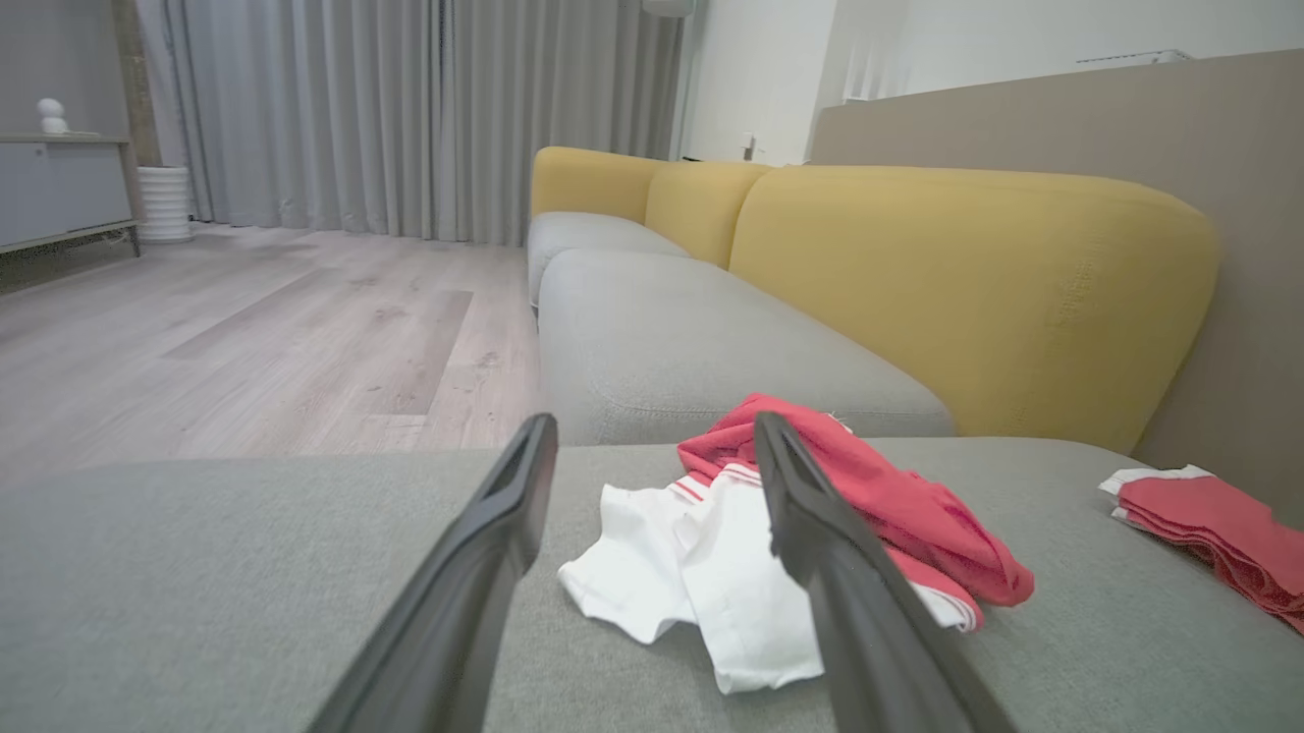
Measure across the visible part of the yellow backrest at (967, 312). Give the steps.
Real span ≈ 42.0 cm
Edges: (955, 422), (983, 171)
Apparent span = √((983 − 955)² + (422 − 171)²) = 253 px
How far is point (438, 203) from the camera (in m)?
3.214
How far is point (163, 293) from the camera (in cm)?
168.1
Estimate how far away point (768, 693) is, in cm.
21.8
